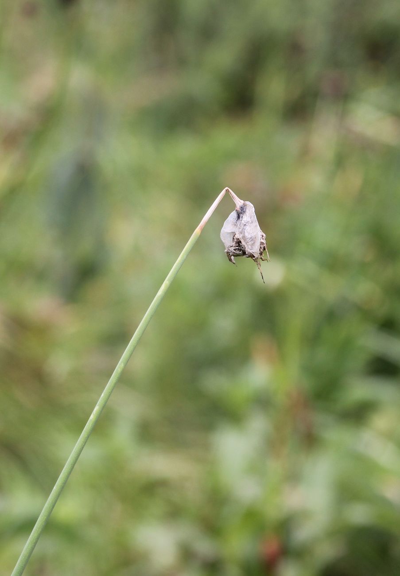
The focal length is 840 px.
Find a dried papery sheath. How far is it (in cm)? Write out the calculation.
Location: (243, 234)
Opposite edges: (230, 190), (263, 281)
Size in the image = √((263 - 230)² + (281 - 190)²) = 97 px
Actual size ≈ 3.1 cm
Depth = focal length × actual size / size in the image = 840 × 3.1 / 97 = 26.8 cm
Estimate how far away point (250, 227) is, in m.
0.267
